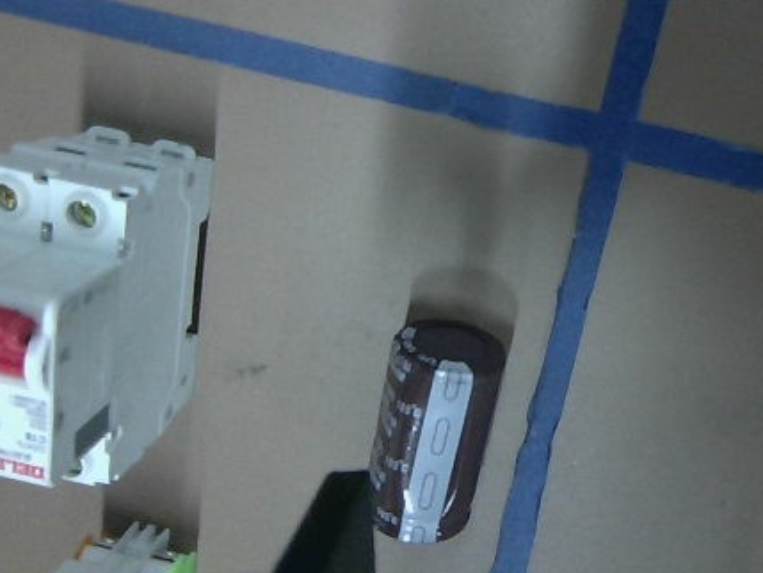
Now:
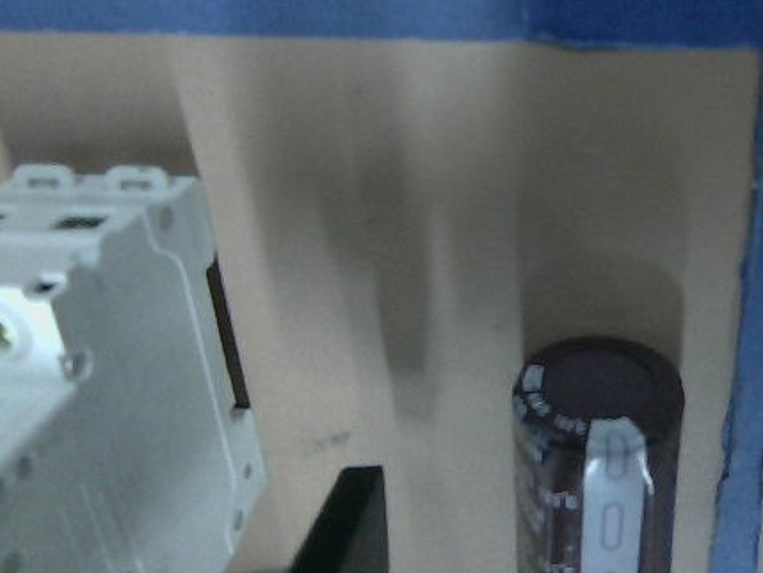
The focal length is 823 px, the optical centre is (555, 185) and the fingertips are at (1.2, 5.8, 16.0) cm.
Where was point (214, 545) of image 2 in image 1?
[153, 418]
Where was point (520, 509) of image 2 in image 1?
[379, 425]
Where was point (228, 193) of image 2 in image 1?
[229, 175]
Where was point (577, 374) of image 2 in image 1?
[438, 336]
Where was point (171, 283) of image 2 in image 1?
[181, 223]
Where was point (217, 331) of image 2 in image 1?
[194, 268]
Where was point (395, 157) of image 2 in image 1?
[347, 174]
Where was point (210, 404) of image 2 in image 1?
[178, 318]
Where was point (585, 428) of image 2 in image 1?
[436, 362]
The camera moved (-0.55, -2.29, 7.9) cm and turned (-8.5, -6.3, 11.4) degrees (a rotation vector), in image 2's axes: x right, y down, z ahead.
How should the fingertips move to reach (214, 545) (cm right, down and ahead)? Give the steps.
Match in image 1: (153, 418)
Lens distortion: small
With the camera's turn undone = (153, 418) rotated by (8.5, 6.3, -11.4) degrees = (308, 344)
Disparity in y = 344 - 545 = -201 px
Pixels from centre = 344 - 185 = 159 px
Depth = (focal length × move down - pixels from centre × move ahead) / disparity = (823 × (-2.29) - 159 × 7.9) / (-201) = (-1884.67 - 1256.1) / (-201) = -3140.77 / (-201) = 15.6 cm
Right of the camera = (x - centre x) × depth / focal length = (214 - 555) × 15.6 / 823 = -6.5 cm
Down from the camera = (y - centre y) × depth / focal length = (545 - 185) × 15.6 / 823 = 6.8 cm
From the fingertips = (right, down, depth) - fingertips = (-6.5, 6.8, 15.6) - (1.2, 5.8, 16.0) = (-7.7, 1.0, -0.4) cm
Between the fingers? no
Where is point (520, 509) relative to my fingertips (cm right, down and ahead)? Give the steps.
Match in image 1: (379, 425)
Lens distortion: small
With the camera's turn undone = (379, 425) rotated by (8.5, 6.3, -11.4) degrees = (512, 315)
Disparity in y = 315 - 509 = -194 px
Pixels from centre = 315 - 185 = 130 px
Depth = (focal length × move down - pixels from centre × move ahead) / disparity = (823 × (-2.29) - 130 × 7.9) / (-194) = (-1884.67 - 1027) / (-194) = -2911.67 / (-194) = 15.0 cm
Right of the camera = (x - centre x) × depth / focal length = (520 - 555) × 15.0 / 823 = -0.6 cm
Down from the camera = (y - centre y) × depth / focal length = (509 - 185) × 15.0 / 823 = 5.9 cm
From the fingertips = (right, down, depth) - fingertips = (-0.6, 5.9, 15.0) - (1.2, 5.8, 16.0) = (-1.8, 0.1, -1.0) cm
Between the fingers? yes
